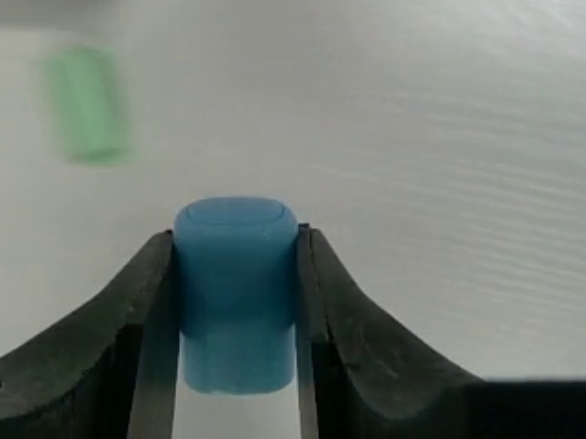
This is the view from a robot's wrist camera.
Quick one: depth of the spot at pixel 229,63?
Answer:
25.8 cm
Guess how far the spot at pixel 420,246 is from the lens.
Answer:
26.1 cm
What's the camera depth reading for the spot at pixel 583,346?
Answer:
26.1 cm
